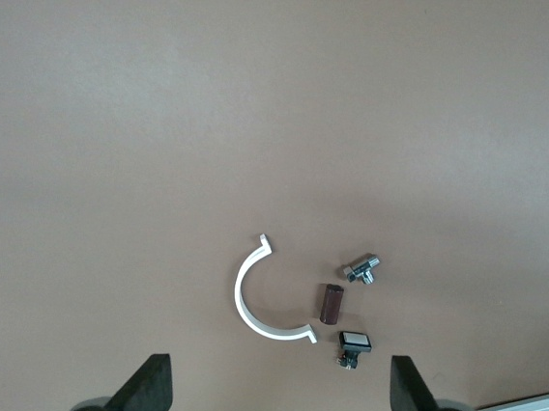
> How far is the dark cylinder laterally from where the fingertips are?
58 mm right
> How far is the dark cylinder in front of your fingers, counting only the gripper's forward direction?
About 431 mm
